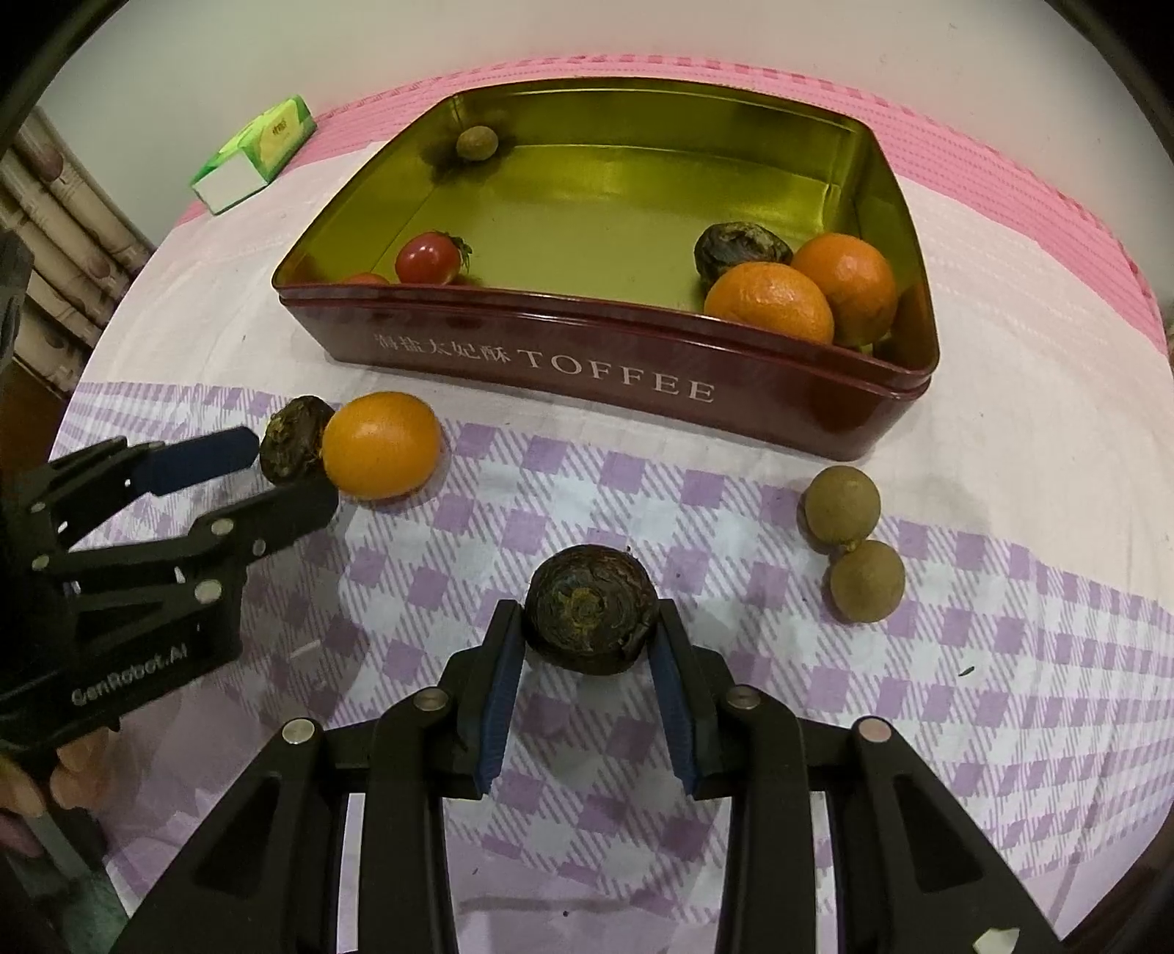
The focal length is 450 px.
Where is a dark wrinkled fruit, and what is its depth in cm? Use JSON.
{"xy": [593, 597], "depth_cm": 10.9}
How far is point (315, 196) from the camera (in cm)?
24.9
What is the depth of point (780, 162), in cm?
17.9
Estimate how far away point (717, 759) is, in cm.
6.5
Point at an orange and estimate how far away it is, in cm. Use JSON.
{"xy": [381, 445], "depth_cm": 12.7}
